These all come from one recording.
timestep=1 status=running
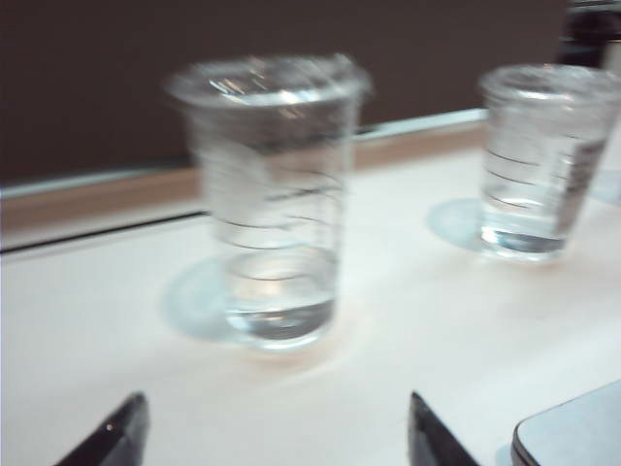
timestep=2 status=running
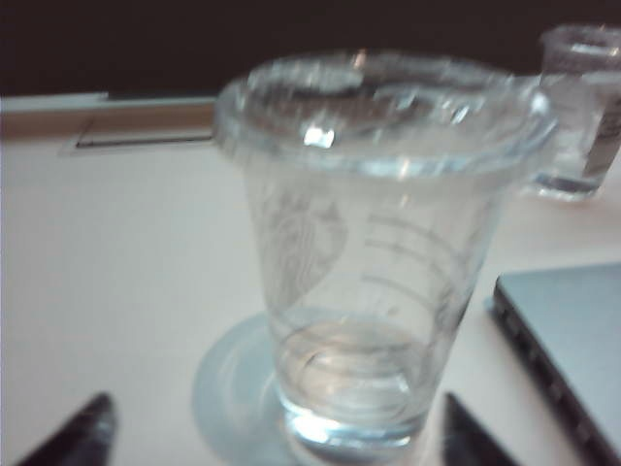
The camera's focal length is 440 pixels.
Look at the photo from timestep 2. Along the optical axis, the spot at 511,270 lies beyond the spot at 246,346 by 0.062 m.
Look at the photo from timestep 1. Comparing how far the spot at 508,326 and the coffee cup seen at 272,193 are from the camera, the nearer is the coffee cup seen at 272,193.
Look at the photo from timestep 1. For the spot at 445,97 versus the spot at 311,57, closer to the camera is the spot at 311,57.
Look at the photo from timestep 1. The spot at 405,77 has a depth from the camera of 0.575 m.
